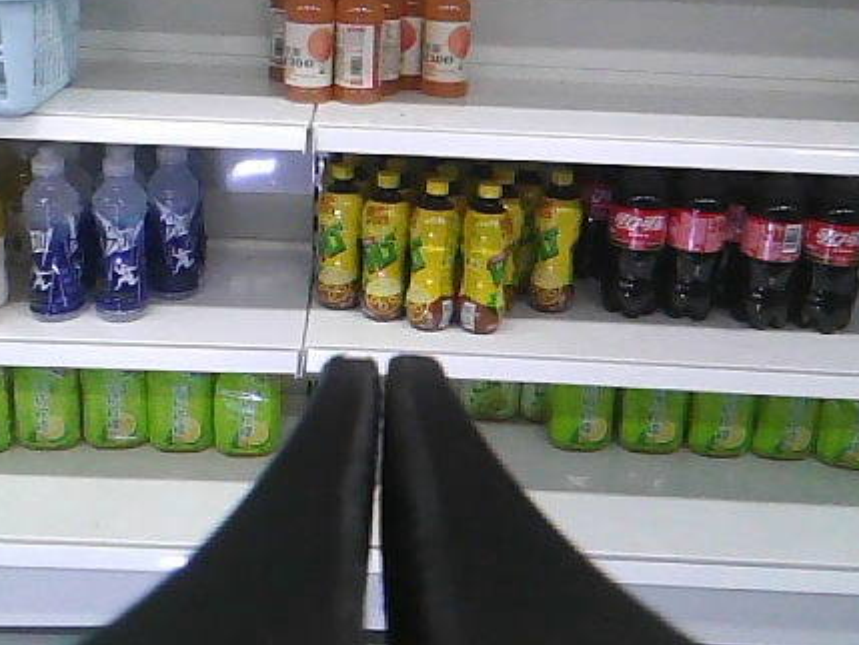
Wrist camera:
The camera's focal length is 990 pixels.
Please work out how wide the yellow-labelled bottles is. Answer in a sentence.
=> In reality, the yellow-labelled bottles is 0.07 m wide.
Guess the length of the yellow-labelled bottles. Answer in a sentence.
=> End to end, the yellow-labelled bottles spans about 0.21 m.
